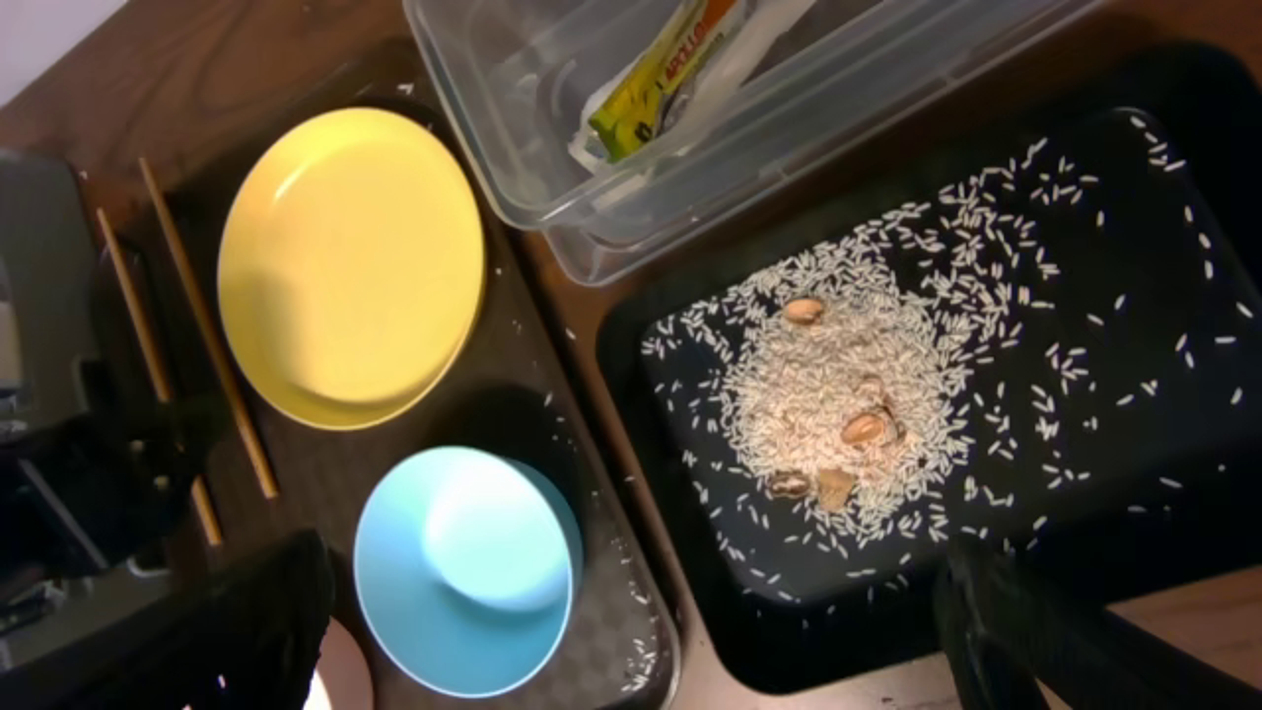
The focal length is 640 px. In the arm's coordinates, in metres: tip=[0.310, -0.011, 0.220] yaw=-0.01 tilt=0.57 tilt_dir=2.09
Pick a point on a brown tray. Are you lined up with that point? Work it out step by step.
Brown tray: pixel (501, 407)
Where the gripper would land: (768, 450)
Gap right in the picture ≈ -0.144 m
Gap up in the picture ≈ 0.018 m
Picture right, in the arm's axes = (cos(yaw), sin(yaw)) = (cos(-0.01), sin(-0.01)) = (1.000, -0.010)
Picture up, in the arm's axes = (-sin(yaw), cos(yaw)) = (0.010, 1.000)
Move = gap right × picture right + gap up × picture up = -0.144 × (1.000, -0.010) + 0.018 × (0.010, 1.000) = (-0.144, 0.019) m
Target = tip + move = (0.310, -0.011) + (-0.144, 0.019) = (0.166, 0.008) m
Distance to move = √((-0.144)² + 0.019²) = 0.145 m
Lined up (within 0.02 m)? 0.145 ≥ 0.02, so no
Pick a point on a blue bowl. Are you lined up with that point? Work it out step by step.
Blue bowl: pixel (466, 539)
Where the gripper would land: (768, 450)
Gap right in the picture ≈ -0.164 m
Gap up in the picture ≈ -0.057 m
Picture right, in the arm's axes = (cos(yaw), sin(yaw)) = (cos(-0.01), sin(-0.01)) = (1.000, -0.010)
Picture up, in the arm's axes = (-sin(yaw), cos(yaw)) = (0.010, 1.000)
Move = gap right × picture right + gap up × picture up = -0.164 × (1.000, -0.010) + (-0.057) × (0.010, 1.000) = (-0.165, -0.055) m
Target = tip + move = (0.310, -0.011) + (-0.165, -0.055) = (0.145, -0.066) m
Distance to move = √((-0.165)² + (-0.055)²) = 0.174 m
Lined up (within 0.02 m)? 0.174 ≥ 0.02, so no
